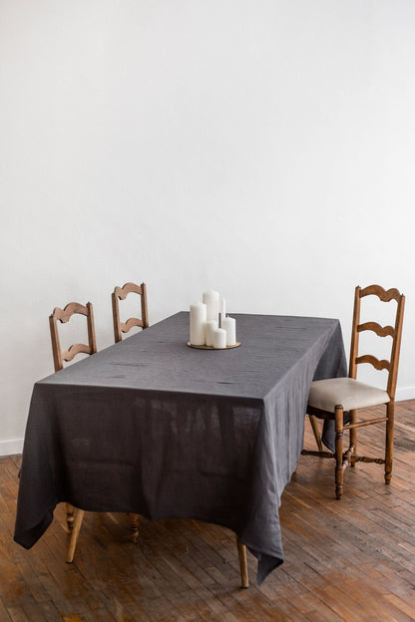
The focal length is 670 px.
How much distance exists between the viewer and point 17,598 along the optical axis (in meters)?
2.45

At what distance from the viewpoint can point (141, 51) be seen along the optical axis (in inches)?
155

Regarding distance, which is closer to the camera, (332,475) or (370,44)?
(332,475)

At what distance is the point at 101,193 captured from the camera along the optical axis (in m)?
3.96

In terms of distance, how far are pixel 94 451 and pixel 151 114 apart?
229 centimetres

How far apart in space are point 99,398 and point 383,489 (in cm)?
166

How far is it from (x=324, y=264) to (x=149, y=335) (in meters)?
1.73

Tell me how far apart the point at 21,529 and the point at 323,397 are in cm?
154

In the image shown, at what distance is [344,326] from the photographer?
4715 millimetres

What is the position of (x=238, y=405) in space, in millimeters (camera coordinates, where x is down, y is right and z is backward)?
(322, 107, -2287)

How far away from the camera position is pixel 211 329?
121 inches

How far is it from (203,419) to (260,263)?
7.39 feet

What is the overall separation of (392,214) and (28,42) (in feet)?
8.76

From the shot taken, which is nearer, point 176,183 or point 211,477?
point 211,477

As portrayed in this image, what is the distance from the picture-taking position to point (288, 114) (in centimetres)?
438

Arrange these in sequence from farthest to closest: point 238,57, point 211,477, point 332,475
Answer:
point 238,57
point 332,475
point 211,477

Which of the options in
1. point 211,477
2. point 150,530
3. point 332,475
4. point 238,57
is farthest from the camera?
point 238,57

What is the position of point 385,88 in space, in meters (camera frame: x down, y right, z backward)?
(-1.53, 1.22, -4.59)

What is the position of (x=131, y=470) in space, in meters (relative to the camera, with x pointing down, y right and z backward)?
(0.59, -0.28, -2.45)

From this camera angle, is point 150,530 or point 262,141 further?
point 262,141

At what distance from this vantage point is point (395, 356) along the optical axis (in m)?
3.33

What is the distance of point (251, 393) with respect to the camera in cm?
233

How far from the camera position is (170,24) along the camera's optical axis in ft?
13.0
